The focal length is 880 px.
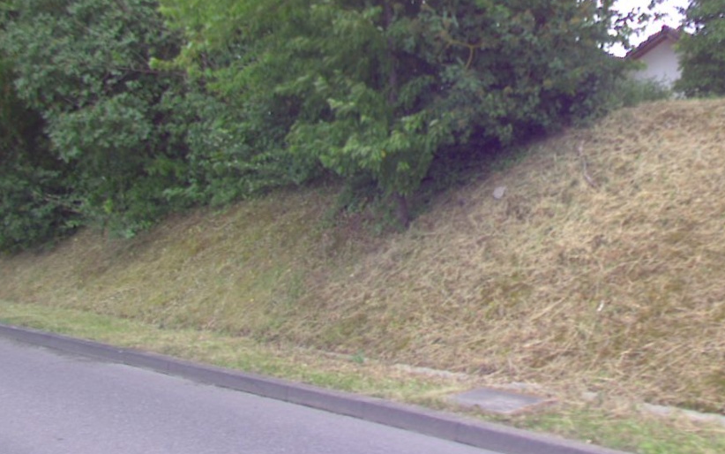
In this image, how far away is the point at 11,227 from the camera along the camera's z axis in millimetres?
18699

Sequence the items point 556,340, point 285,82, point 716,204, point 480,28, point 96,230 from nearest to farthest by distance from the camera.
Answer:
point 556,340
point 716,204
point 480,28
point 285,82
point 96,230

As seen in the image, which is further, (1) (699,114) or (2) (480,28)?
(2) (480,28)

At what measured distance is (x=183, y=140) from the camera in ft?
50.6

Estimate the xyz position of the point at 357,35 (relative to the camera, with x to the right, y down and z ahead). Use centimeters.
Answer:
(-3, -201, 966)

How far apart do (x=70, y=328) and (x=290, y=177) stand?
11.9ft

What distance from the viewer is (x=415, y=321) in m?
9.08

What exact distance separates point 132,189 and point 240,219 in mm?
4814

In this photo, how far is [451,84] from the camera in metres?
10.7

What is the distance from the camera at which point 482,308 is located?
875 cm

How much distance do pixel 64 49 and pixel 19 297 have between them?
14.3 feet

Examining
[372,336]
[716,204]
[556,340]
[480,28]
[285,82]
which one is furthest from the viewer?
[285,82]

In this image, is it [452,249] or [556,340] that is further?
[452,249]

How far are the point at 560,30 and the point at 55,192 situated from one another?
1180 cm

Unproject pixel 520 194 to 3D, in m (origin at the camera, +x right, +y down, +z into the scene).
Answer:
(1.83, -0.36, 9.98)

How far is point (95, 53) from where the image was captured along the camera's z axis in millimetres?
15743

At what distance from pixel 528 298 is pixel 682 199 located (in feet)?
6.29

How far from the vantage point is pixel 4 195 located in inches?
708

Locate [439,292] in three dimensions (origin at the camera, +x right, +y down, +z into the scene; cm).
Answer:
(84, 67, 932)

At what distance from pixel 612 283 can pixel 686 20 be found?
4.98 meters

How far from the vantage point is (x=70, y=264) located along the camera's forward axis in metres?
16.7

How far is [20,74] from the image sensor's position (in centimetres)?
1740

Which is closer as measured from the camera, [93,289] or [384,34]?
[384,34]
